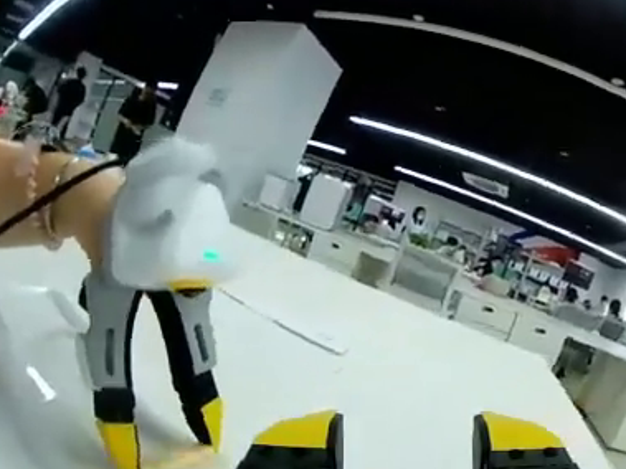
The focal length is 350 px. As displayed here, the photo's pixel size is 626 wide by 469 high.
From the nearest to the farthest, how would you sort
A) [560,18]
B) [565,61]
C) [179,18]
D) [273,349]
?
[273,349], [560,18], [565,61], [179,18]

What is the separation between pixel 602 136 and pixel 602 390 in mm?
2516

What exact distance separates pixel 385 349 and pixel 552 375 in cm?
50.0

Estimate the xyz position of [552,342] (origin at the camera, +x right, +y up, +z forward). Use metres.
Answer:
(1.593, -0.732, 1.872)

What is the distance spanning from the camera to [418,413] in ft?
1.217

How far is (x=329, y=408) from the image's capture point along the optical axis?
337mm

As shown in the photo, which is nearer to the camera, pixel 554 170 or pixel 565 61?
pixel 565 61

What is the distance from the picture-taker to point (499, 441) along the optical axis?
7.4cm

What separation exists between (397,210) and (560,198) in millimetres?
2393

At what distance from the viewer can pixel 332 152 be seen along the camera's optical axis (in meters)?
5.199

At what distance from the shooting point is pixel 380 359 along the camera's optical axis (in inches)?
20.41

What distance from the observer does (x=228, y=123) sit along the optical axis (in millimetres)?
3360

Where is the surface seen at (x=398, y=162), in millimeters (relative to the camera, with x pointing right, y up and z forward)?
(1184, 1034, 4787)

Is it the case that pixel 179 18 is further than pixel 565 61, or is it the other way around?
pixel 179 18

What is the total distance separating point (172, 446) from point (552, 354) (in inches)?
97.22

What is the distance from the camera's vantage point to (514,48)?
2033 mm

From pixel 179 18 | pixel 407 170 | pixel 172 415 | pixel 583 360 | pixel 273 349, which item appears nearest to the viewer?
pixel 172 415

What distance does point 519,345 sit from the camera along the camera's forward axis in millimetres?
1970

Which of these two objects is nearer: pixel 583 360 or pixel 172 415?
pixel 172 415

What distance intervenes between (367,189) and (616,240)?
3.857 m

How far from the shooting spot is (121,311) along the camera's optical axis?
178 millimetres

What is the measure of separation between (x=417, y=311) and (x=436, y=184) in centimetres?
405.9

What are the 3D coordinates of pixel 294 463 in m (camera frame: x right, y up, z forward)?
(-0.008, -0.059, 0.078)
